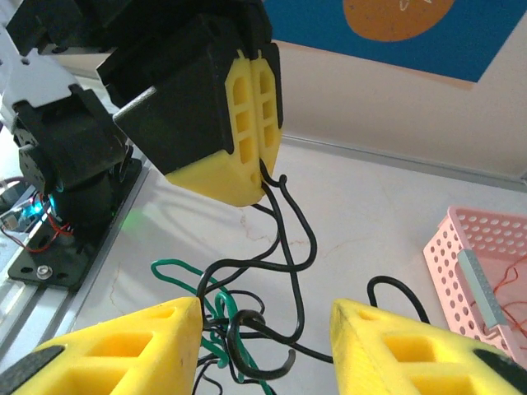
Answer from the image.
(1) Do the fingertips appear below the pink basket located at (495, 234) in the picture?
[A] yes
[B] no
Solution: [A] yes
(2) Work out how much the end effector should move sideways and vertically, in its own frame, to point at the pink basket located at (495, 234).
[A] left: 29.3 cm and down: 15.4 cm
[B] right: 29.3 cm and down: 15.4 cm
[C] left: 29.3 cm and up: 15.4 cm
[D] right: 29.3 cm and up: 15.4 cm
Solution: [B] right: 29.3 cm and down: 15.4 cm
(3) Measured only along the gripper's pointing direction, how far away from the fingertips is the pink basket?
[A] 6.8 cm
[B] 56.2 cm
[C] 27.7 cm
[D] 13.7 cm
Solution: [C] 27.7 cm
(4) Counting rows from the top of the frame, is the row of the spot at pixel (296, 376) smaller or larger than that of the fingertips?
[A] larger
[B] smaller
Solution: [A] larger
